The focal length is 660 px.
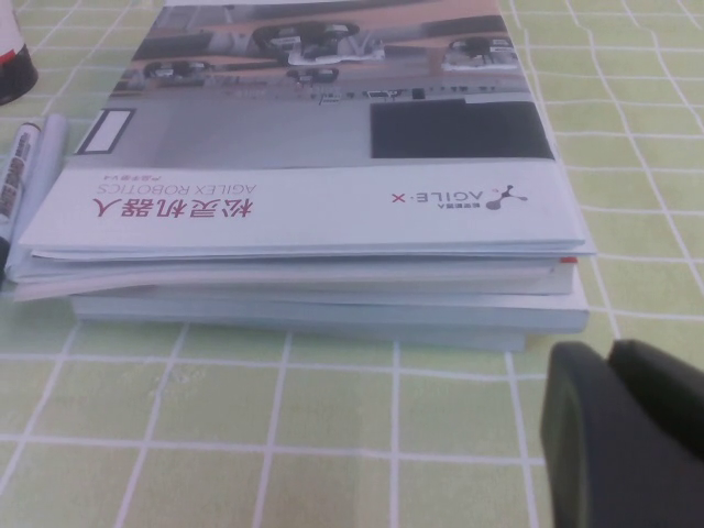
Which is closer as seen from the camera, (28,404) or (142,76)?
(28,404)

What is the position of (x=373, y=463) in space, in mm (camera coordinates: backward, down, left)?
(-248, 72, -11)

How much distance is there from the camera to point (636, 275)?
32.2 cm

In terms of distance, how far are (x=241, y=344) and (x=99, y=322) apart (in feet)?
0.221

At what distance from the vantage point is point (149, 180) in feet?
0.924

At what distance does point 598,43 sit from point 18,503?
49.4 cm

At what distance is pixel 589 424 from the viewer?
86mm

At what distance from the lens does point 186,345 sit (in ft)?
0.960

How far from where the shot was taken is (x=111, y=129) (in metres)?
0.314

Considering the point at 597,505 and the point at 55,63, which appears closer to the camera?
the point at 597,505

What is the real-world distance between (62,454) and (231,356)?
0.245ft

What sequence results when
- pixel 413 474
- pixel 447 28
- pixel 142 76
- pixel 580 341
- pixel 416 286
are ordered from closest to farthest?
pixel 413 474, pixel 416 286, pixel 580 341, pixel 142 76, pixel 447 28

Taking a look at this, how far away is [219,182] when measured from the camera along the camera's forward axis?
280 millimetres

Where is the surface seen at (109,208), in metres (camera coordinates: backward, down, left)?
(-0.267, -0.025, 0.093)

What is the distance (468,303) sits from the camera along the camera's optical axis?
26.6 centimetres

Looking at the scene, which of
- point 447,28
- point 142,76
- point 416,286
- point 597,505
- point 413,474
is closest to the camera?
point 597,505

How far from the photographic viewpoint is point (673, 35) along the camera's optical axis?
52.9 cm

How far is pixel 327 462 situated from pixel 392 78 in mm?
199

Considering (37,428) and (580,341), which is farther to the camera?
(580,341)

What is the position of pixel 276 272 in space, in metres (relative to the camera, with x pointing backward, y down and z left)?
(-0.253, 0.000, 0.025)

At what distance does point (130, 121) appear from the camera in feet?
1.048

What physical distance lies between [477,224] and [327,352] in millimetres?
86

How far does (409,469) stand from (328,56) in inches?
9.02
